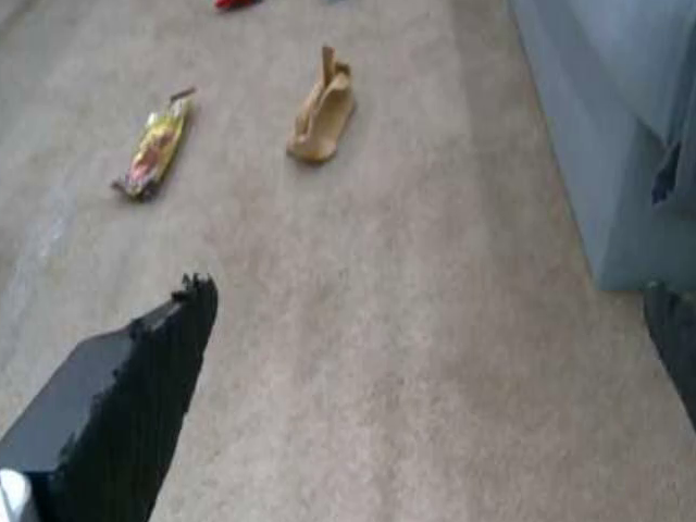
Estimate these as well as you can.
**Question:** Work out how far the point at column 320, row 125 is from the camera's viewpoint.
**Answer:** Around 0.807m

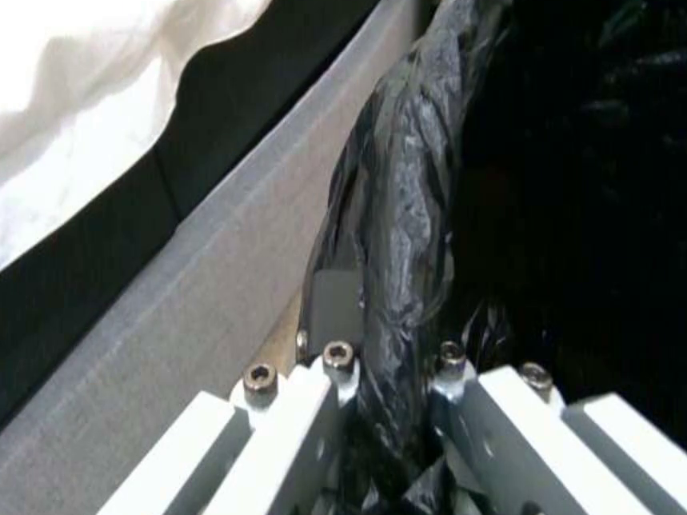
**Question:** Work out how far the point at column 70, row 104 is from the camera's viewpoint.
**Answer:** Around 0.221m

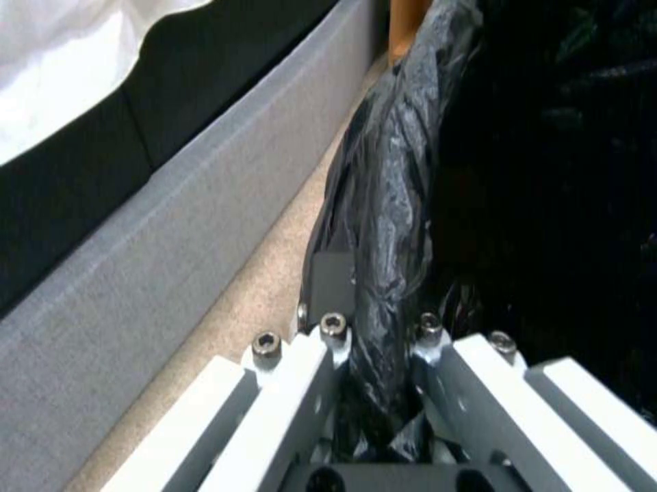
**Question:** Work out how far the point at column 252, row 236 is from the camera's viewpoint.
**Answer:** Around 0.572m

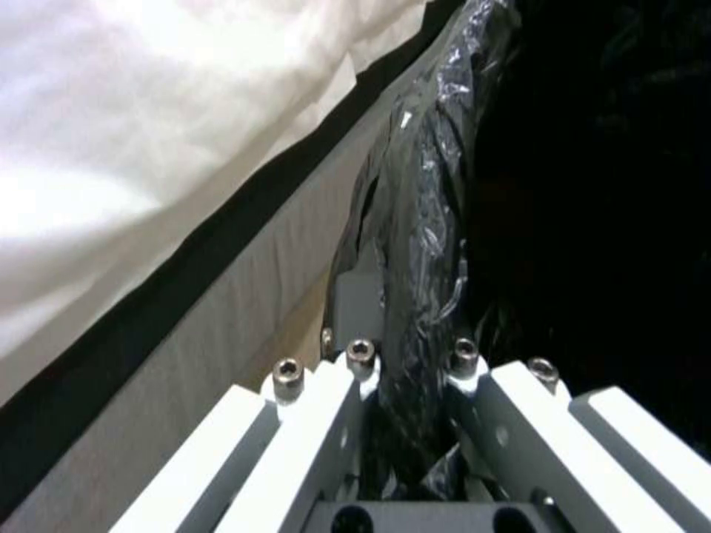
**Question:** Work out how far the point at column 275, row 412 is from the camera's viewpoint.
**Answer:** Around 0.085m

